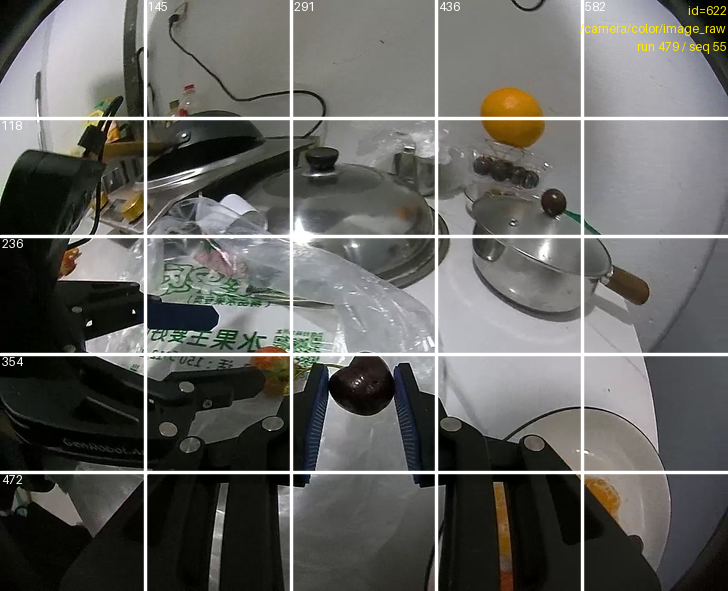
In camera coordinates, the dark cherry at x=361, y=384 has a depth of 4 in.
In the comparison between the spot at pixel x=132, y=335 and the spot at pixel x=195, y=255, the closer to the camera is the spot at pixel x=132, y=335.
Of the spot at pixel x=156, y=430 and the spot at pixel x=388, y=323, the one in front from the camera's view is the spot at pixel x=156, y=430.
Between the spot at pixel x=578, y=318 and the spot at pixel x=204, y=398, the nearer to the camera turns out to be the spot at pixel x=204, y=398.
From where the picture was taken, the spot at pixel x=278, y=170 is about 18 in away.
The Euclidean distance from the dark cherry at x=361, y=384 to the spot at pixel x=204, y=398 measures 3 in.
